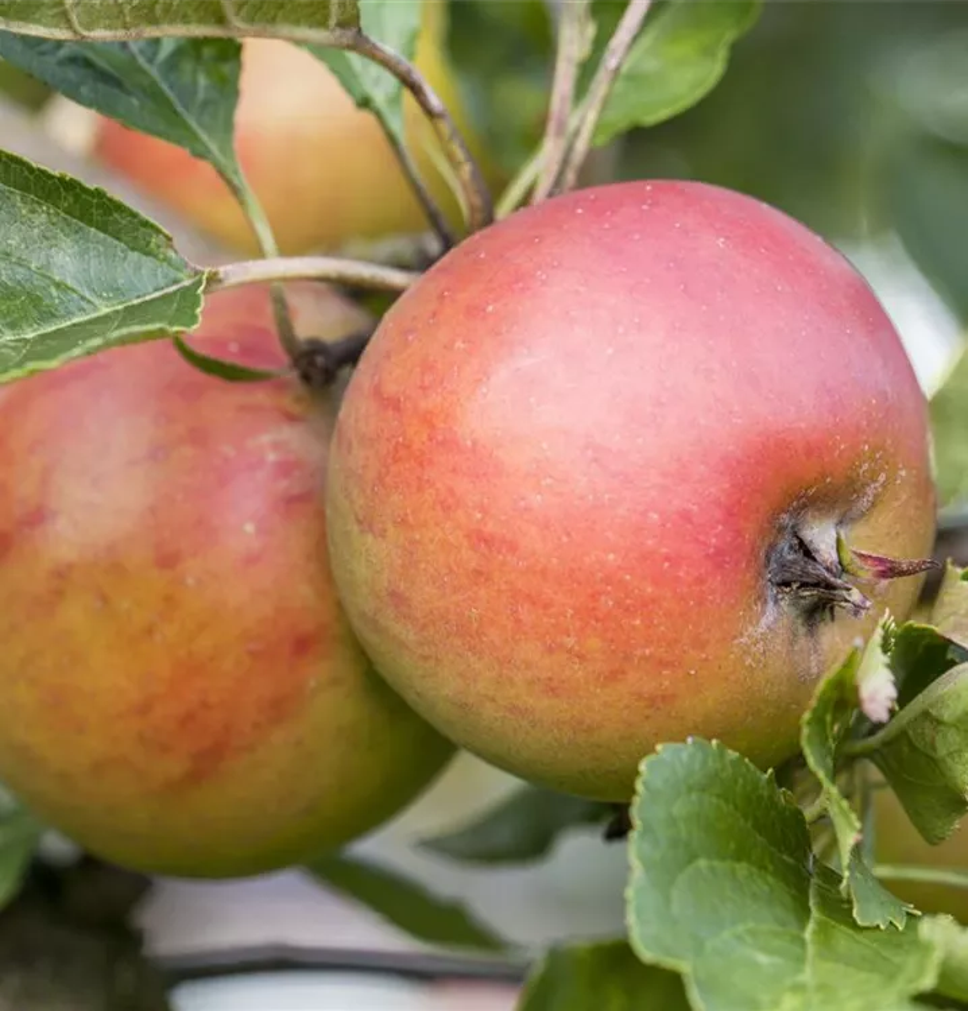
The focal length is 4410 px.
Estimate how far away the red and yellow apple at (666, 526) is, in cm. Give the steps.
Edge pixels: (627, 183), (627, 799)
True span ~ 6.7 cm
Span in pixels = 799 - 183 = 616 px
Depth = focal length * true span / span in pixels = 4410 * 6.7 / 616 = 48.0 cm
